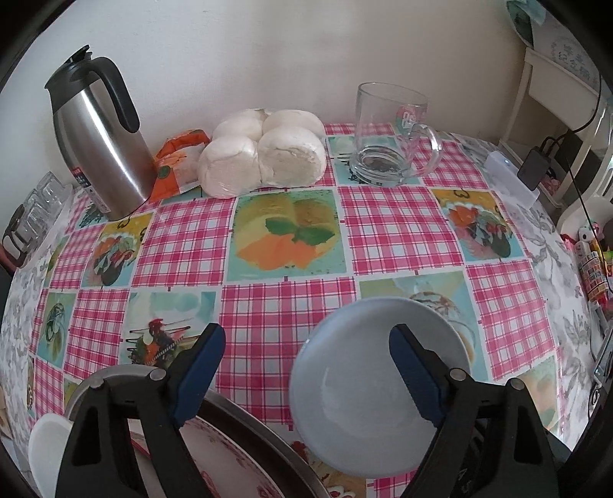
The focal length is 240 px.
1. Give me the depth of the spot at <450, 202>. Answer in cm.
~25.2 cm.
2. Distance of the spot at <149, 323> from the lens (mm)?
~193 mm.
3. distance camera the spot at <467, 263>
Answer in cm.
~20.7 cm.
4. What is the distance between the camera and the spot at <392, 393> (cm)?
~12.7 cm.
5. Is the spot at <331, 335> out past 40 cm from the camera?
No.
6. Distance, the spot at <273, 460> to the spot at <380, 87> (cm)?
~35.5 cm.
